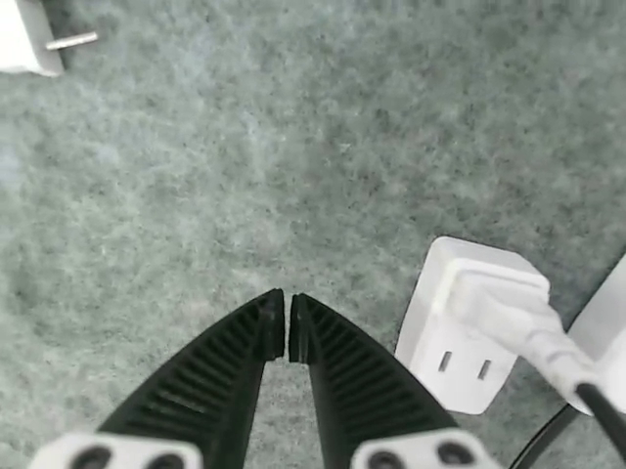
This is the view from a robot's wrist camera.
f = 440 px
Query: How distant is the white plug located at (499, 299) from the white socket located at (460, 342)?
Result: Straight line: 23 millimeters.
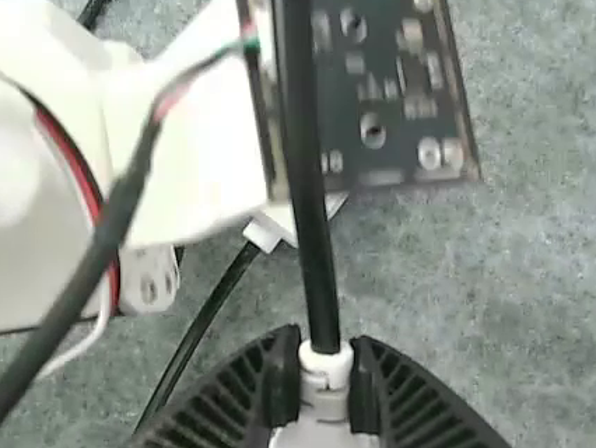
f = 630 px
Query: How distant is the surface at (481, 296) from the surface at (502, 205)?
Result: Straight line: 35 millimeters.
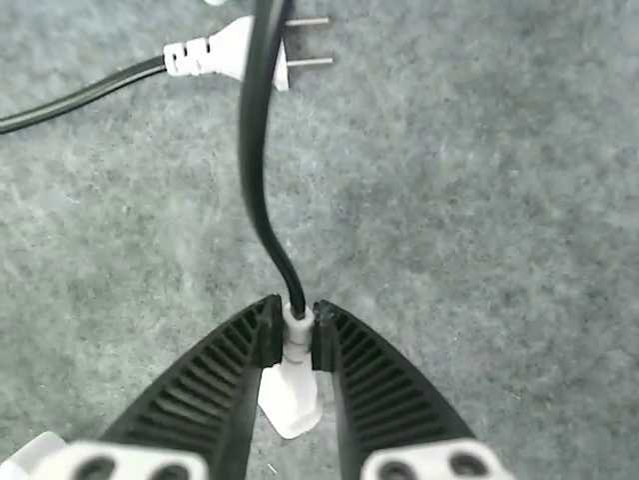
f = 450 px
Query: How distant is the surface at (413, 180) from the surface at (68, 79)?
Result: Straight line: 128 millimeters.
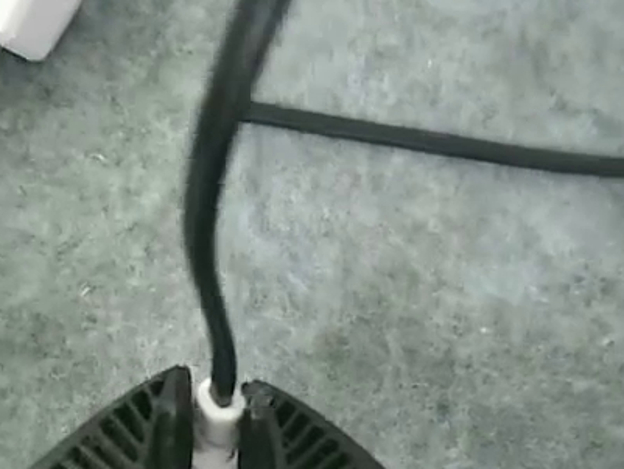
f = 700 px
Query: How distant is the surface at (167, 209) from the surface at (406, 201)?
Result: Straight line: 62 millimeters.
